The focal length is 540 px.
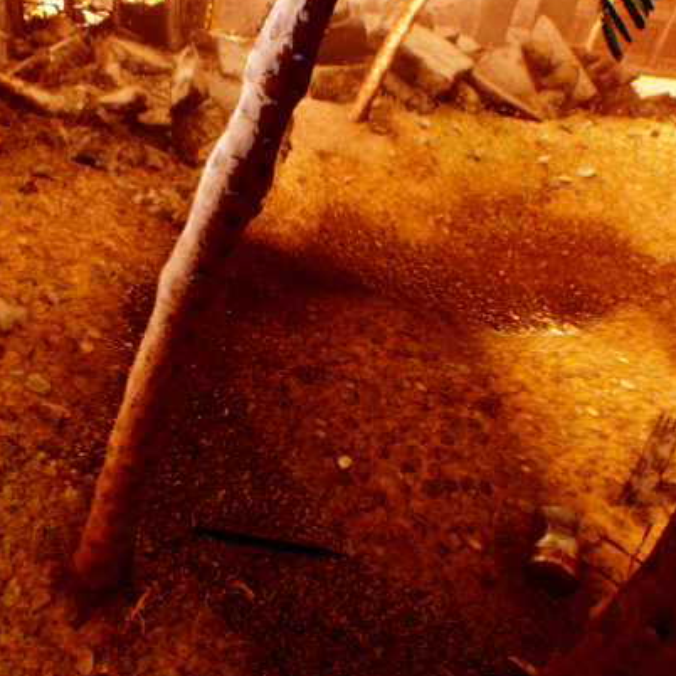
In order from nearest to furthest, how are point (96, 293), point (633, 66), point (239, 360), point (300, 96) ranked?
point (300, 96) < point (96, 293) < point (239, 360) < point (633, 66)

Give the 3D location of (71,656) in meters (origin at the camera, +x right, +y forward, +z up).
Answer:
(-2.08, 3.86, -2.48)

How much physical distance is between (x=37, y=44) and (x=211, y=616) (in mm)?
17420

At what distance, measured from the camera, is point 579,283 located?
14.0 m

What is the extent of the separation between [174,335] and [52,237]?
575 centimetres

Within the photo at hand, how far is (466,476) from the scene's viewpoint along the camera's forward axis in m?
8.24

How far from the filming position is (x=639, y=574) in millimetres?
2107

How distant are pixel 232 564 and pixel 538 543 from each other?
11.9 ft

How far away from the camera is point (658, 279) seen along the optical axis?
1385 cm

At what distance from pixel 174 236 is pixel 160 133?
287 centimetres

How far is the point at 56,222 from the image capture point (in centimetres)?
831

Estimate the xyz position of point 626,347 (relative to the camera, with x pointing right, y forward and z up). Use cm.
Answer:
(630, 1276, -25)

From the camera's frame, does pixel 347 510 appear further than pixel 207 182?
Yes

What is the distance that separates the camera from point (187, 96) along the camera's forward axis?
1123 cm

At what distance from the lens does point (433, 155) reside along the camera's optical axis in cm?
1448

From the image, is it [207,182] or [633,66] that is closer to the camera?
[207,182]

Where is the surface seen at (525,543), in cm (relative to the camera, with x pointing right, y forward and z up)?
(248, 744, -279)

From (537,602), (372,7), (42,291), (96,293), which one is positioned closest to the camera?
(537,602)

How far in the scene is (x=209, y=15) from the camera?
24153 millimetres

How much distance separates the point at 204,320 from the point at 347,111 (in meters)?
12.3

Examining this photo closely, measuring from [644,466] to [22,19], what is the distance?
62.3 feet

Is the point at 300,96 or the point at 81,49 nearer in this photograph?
the point at 300,96

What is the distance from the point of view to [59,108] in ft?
34.5
